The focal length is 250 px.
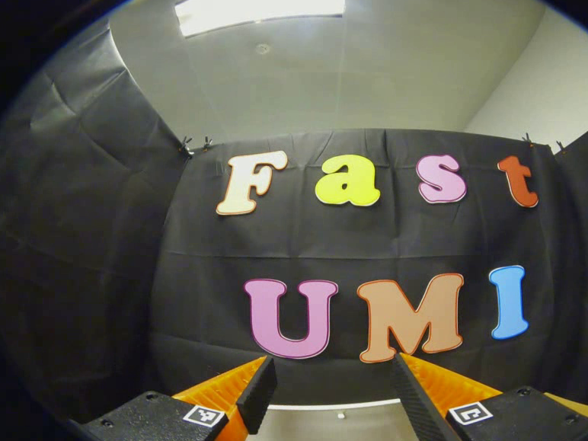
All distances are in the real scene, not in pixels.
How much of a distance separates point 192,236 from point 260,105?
150.3cm

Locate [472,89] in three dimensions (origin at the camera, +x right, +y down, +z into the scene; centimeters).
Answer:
(141.6, -133.5, 133.7)

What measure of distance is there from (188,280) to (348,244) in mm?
591

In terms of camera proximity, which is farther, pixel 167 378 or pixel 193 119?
pixel 193 119

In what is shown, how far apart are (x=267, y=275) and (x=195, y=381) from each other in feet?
1.879

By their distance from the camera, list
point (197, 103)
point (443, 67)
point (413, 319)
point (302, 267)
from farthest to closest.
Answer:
point (197, 103)
point (443, 67)
point (302, 267)
point (413, 319)

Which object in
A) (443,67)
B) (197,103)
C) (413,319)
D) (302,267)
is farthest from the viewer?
(197,103)

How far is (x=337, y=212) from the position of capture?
30.61 inches

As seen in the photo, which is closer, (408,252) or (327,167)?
(408,252)

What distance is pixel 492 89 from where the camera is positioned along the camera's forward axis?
1246 millimetres

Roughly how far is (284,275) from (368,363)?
40.4 cm

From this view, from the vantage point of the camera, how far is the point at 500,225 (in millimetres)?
613

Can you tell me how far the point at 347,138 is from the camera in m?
0.898

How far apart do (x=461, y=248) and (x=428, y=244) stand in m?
0.117

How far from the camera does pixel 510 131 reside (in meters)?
1.159

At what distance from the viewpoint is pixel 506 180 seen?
660 mm

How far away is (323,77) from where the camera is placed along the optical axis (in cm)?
152.5

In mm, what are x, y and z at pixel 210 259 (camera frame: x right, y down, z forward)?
(-301, 150, 816)

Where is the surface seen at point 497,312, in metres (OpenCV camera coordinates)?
(0.637, 0.327, 0.508)

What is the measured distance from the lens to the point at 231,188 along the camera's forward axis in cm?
90.5

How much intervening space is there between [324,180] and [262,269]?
401 millimetres

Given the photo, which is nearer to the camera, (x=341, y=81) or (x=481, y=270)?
(x=481, y=270)

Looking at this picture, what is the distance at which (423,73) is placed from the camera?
1339mm
